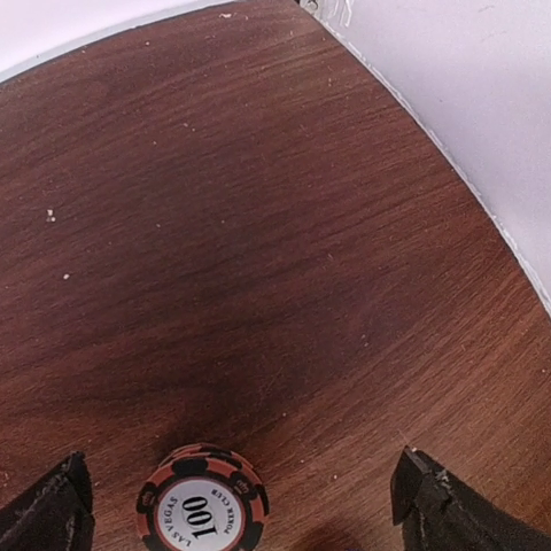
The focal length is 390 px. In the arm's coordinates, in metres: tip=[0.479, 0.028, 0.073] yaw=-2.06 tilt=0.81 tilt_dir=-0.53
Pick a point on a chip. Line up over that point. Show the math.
Chip: at (202, 502)
Spot straight below the gripper: (243, 473)
Offset right in the picture: about -0.013 m
Offset up in the picture: about -0.009 m
Picture right, in the arm's axes = (cos(yaw), sin(yaw)) = (cos(-2.06), sin(-2.06)) = (-0.470, -0.883)
Picture up, in the arm's axes = (-sin(yaw), cos(yaw)) = (0.883, -0.470)
Move = offset right * picture right + offset up * picture up = -0.013 * (-0.470, -0.883) + (-0.009) * (0.883, -0.470) = (-0.002, 0.016) m
Goal = tip + move = (0.479, 0.028) + (-0.002, 0.016) = (0.477, 0.044) m
Length of the move = sqrt((-0.002)^2 + 0.016^2) = 0.016 m
Lined up to begin with (within 0.02 m)? 0.016 < 0.02, so yes
